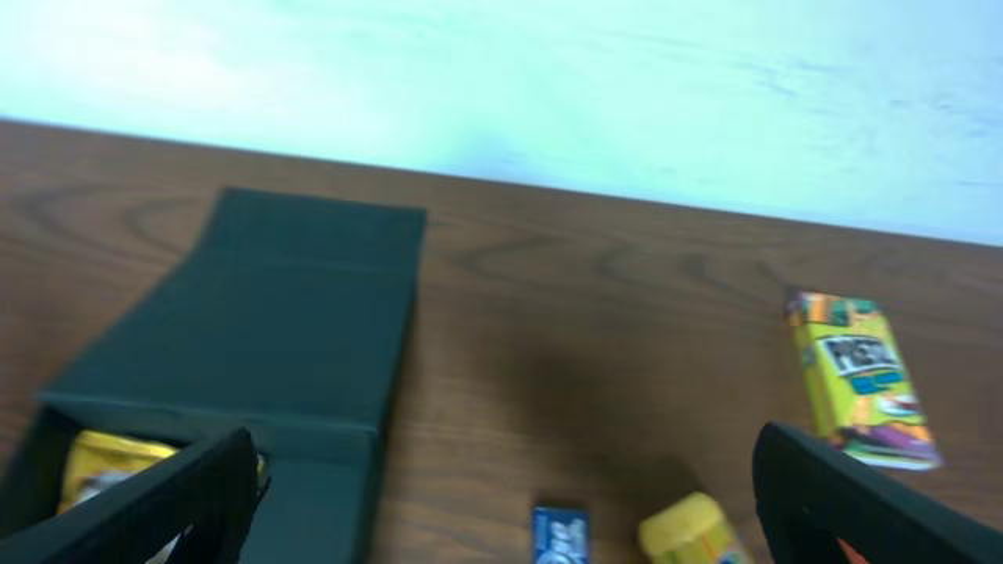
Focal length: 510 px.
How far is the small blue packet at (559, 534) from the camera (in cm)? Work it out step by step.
True size ≈ 3.8 cm
Opposite edges: (532, 534), (588, 534)
Size in the image = 588 - 532 = 56 px
Distance from the camera = focal length * true size / size in the image = 510 * 3.8 / 56 = 34.6 cm
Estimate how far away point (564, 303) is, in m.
0.466
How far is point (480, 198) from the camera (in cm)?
52.3
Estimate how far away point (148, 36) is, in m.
0.459
